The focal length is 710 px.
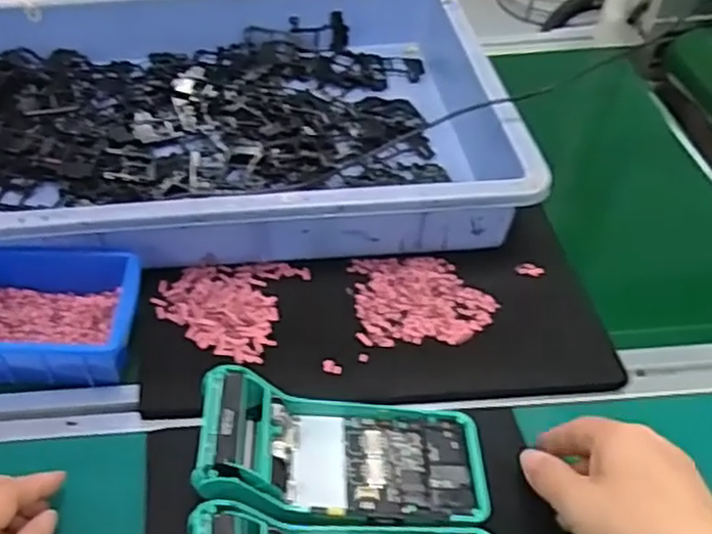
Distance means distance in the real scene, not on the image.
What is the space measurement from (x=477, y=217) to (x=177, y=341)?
0.824ft

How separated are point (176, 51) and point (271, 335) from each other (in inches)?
15.47

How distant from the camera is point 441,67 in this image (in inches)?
30.88

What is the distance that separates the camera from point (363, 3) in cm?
77.4

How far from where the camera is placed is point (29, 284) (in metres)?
0.532

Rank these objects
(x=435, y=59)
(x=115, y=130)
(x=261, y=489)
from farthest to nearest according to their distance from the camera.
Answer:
(x=435, y=59)
(x=115, y=130)
(x=261, y=489)

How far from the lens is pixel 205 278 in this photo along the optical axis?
1.838 ft

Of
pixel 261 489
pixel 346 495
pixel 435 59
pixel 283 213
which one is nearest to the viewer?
pixel 261 489

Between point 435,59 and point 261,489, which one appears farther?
point 435,59

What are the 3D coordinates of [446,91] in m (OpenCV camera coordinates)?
(0.087, -0.179, 0.748)

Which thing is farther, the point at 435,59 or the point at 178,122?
the point at 435,59

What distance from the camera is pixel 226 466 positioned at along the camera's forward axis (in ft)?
1.283

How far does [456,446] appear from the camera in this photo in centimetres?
47.0

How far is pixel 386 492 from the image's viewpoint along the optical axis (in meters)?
0.445

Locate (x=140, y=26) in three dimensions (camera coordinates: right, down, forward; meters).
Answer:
(-0.238, -0.264, 0.747)

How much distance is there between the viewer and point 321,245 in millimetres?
572

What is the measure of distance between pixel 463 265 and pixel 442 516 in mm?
221

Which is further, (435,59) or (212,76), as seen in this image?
(435,59)

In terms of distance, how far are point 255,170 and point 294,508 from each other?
0.324 meters

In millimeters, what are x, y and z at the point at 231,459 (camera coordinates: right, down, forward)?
(-71, 107, 392)

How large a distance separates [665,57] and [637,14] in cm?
5.7

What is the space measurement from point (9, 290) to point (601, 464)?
0.433 m

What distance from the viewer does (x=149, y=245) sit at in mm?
536
